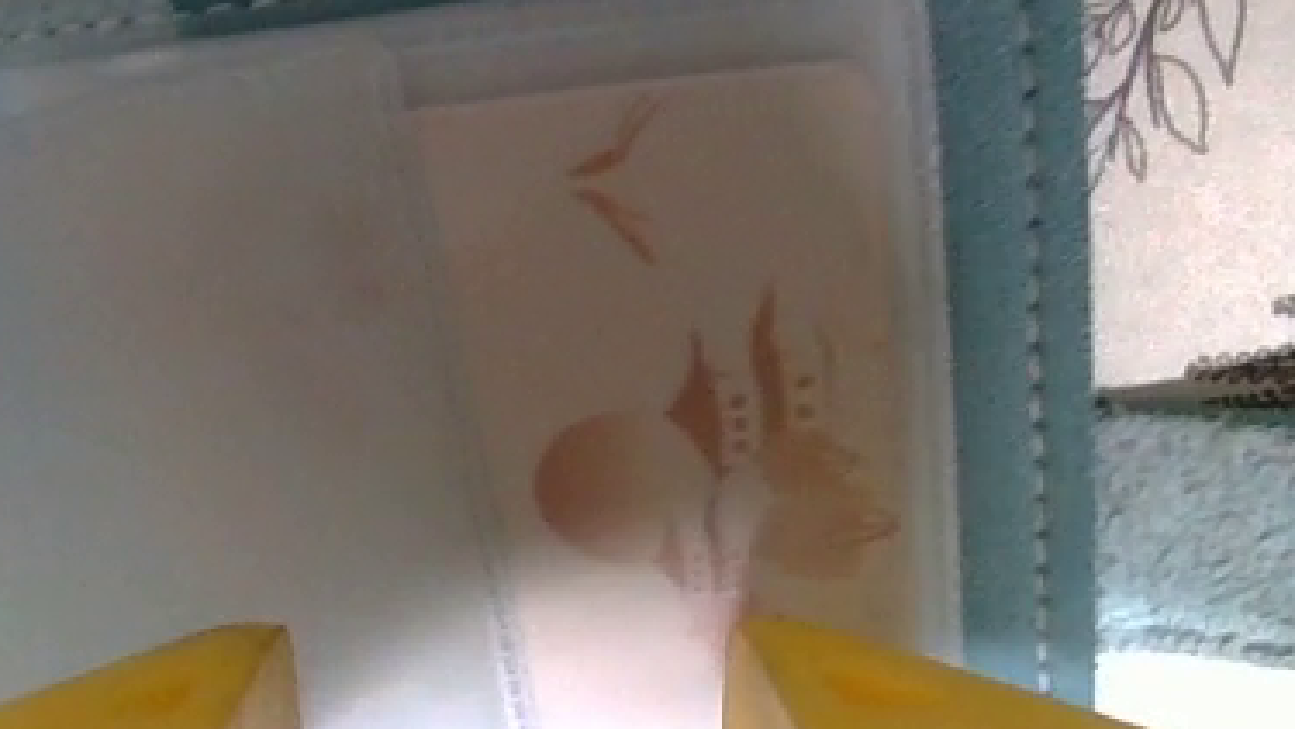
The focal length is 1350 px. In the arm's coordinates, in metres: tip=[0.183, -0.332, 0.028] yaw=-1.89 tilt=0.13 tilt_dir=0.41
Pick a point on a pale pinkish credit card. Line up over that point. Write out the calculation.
Pale pinkish credit card: pixel (699, 361)
Where the gripper would land: (518, 609)
Gap right in the picture ≈ 0.012 m
Gap up in the picture ≈ 0.021 m
Picture right, in the arm's axes = (cos(yaw), sin(yaw)) = (cos(-1.89), sin(-1.89)) = (-0.314, -0.949)
Picture up, in the arm's axes = (-sin(yaw), cos(yaw)) = (0.949, -0.314)
Move = gap right * picture right + gap up * picture up = 0.012 * (-0.314, -0.949) + 0.021 * (0.949, -0.314) = (0.016, -0.018) m
Target = tip + move = (0.183, -0.332) + (0.016, -0.018) = (0.199, -0.350) m
Distance to move = sqrt(0.016^2 + (-0.018)^2) = 0.024 m
Lined up to begin with (within 0.02 m)? 0.024 >= 0.02, so no
